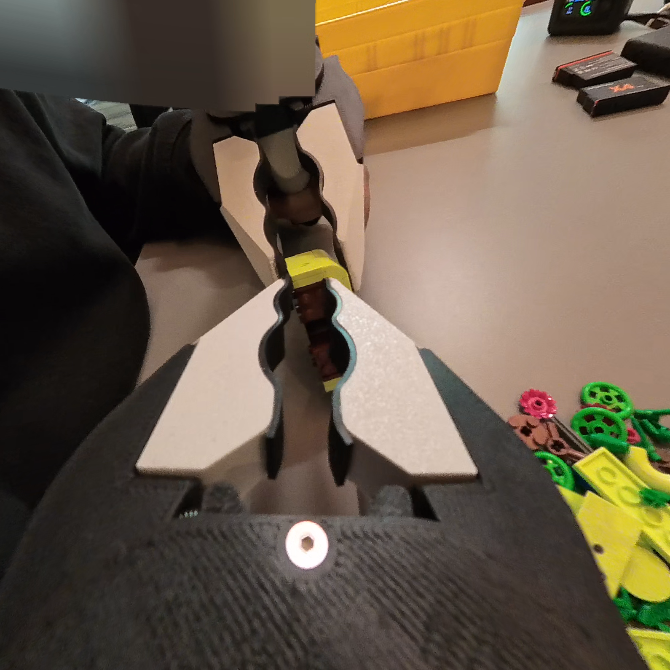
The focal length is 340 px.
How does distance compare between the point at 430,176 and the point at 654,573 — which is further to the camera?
the point at 430,176

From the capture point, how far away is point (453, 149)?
32.3 cm

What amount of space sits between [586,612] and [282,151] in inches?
8.57

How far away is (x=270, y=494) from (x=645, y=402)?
183 millimetres

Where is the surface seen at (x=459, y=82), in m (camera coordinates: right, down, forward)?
(0.133, -0.275, 0.357)

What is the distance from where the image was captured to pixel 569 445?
0.166m

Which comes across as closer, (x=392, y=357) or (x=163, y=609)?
(x=163, y=609)

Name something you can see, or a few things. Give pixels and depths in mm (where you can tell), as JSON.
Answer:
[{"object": "brown studded core", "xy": [318, 325]}, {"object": "yellow bin", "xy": [421, 24], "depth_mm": 308}]

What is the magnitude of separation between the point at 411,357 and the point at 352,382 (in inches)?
0.76

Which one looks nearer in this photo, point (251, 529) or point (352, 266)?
point (251, 529)

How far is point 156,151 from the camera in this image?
0.267 m

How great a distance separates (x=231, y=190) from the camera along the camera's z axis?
166 mm

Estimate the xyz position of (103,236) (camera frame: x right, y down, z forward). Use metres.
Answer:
(-0.172, -0.075, 0.234)

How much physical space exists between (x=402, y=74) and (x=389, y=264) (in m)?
0.246

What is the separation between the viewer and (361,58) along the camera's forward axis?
32.9 centimetres

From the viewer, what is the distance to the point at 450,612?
48 mm

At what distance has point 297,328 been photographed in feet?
0.754

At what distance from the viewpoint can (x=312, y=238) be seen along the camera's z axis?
281 mm
